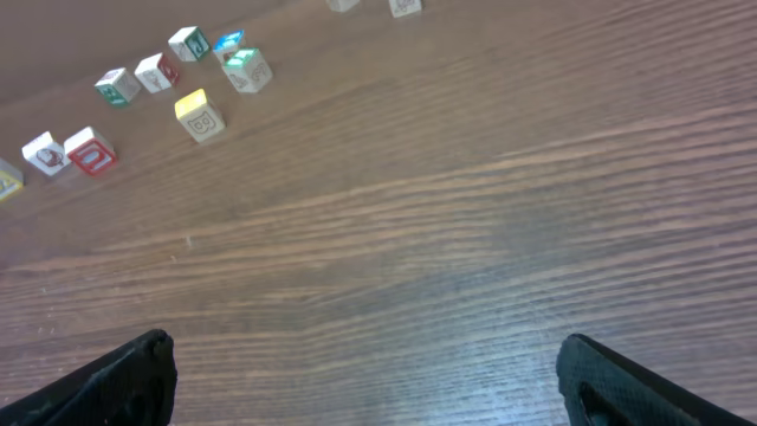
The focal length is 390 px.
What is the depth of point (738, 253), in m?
0.16
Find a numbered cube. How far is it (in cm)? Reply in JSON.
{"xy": [198, 114], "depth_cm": 33.3}
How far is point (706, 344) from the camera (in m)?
0.14
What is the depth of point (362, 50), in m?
0.36
